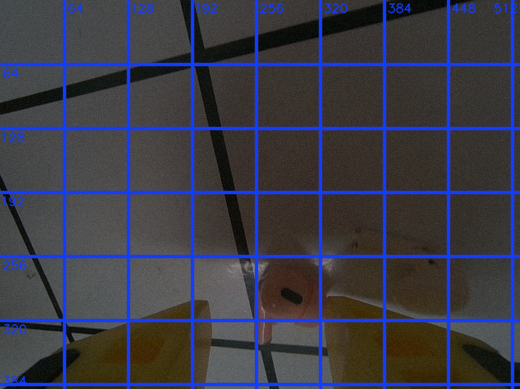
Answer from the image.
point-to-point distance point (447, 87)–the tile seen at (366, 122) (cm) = 1.9
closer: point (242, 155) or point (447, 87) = point (447, 87)
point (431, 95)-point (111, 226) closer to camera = point (431, 95)
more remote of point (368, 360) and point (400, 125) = point (400, 125)
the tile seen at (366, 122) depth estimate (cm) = 8.1
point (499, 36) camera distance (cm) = 6.7
